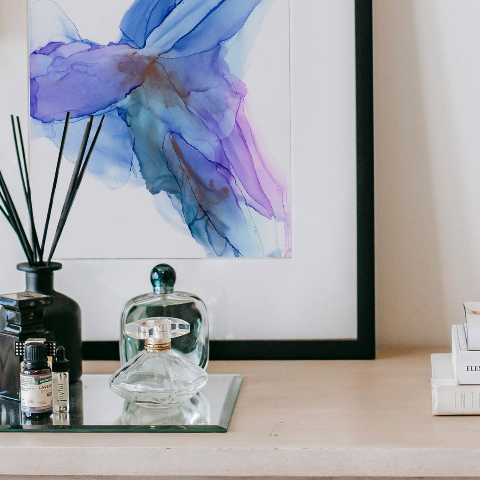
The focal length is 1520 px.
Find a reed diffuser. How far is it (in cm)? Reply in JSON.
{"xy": [29, 236], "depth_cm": 150.1}
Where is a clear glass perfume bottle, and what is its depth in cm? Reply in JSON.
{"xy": [167, 308], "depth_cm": 140.9}
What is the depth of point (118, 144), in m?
1.504
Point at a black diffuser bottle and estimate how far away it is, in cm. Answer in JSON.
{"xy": [57, 312], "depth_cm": 139.5}
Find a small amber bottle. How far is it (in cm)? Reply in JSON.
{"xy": [35, 381], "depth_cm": 131.7}
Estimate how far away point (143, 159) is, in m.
1.502
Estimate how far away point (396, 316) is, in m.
1.538
